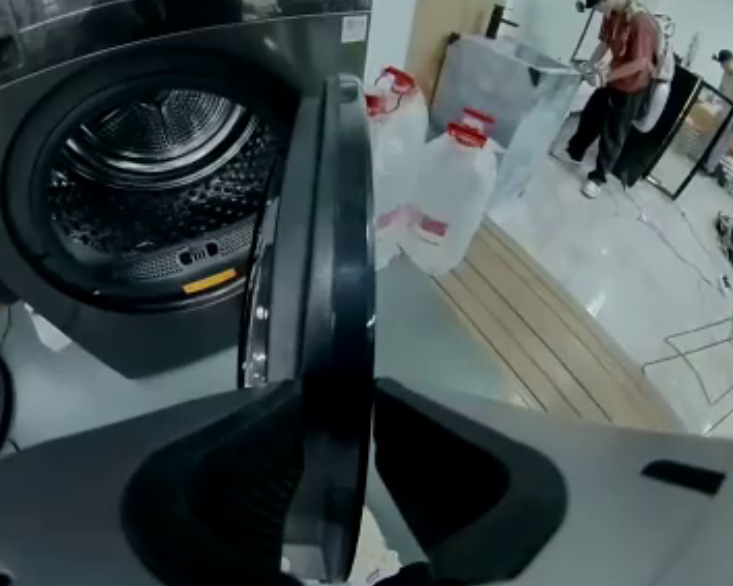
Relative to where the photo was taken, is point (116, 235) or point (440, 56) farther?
point (440, 56)

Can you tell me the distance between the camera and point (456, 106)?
1333 mm

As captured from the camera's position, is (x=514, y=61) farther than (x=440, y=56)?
No

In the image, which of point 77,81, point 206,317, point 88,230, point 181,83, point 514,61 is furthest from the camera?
point 514,61

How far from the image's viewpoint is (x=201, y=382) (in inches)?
28.10

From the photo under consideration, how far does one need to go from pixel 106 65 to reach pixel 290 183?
26.5cm

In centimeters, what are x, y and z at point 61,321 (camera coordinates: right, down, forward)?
(-50.9, 7.3, 39.6)

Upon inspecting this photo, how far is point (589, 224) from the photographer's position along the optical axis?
1731 mm

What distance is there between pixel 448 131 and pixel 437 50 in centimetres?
88.4

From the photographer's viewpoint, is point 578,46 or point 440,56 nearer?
point 440,56

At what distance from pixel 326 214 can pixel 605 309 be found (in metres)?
1.735

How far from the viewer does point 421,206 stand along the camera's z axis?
35.20 inches

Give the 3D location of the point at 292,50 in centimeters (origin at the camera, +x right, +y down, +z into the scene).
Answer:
(-8.0, -27.2, 28.0)

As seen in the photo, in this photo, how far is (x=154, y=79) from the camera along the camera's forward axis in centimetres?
22.3

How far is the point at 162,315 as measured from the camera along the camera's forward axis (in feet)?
1.693

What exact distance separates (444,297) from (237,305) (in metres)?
0.685

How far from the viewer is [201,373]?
0.723m

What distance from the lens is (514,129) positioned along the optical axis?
116.1cm

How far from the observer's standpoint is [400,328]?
890 millimetres

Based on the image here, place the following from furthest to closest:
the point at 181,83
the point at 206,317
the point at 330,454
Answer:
the point at 206,317 > the point at 181,83 > the point at 330,454

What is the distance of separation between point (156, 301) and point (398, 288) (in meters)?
0.659

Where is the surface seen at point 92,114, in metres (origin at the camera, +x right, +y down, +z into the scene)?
(-0.282, -0.172, 0.216)

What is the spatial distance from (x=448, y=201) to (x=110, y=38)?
2.721 feet
